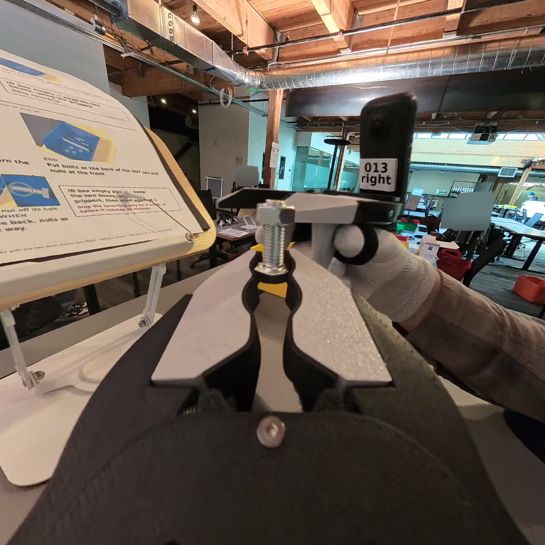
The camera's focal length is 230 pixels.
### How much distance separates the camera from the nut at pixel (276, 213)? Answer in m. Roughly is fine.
0.10

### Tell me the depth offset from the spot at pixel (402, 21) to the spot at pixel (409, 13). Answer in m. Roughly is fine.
0.60

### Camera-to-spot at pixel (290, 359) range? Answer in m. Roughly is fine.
0.07

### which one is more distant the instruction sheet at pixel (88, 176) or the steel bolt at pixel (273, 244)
instruction sheet

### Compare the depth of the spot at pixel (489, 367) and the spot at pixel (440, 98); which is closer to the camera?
spot at pixel (489, 367)

